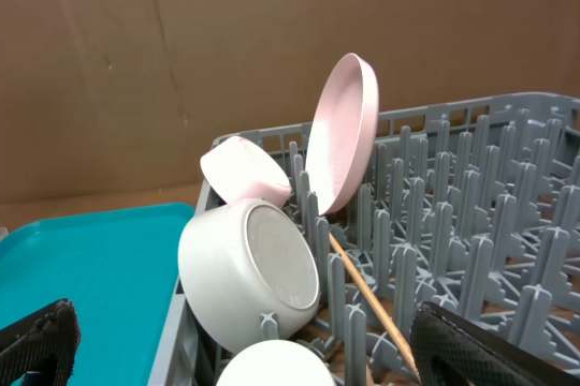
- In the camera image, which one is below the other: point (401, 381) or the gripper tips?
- Point (401, 381) appears below the gripper tips in the camera image.
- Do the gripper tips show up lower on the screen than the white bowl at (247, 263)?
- Yes.
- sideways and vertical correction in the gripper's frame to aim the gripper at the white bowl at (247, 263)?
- The gripper should go 0.002m right and 0.060m down.
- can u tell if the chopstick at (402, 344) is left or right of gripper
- Right for the chopstick at (402, 344).
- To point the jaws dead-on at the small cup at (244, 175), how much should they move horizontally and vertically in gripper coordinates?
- Move 0.001m left and 0.069m down.
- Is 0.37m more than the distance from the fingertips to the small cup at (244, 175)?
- Yes.
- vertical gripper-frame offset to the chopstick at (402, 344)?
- Shift 0.123m down to line up.
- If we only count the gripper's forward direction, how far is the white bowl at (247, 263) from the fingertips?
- It's 0.107m.
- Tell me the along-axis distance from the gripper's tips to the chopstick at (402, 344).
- 0.101m or so.
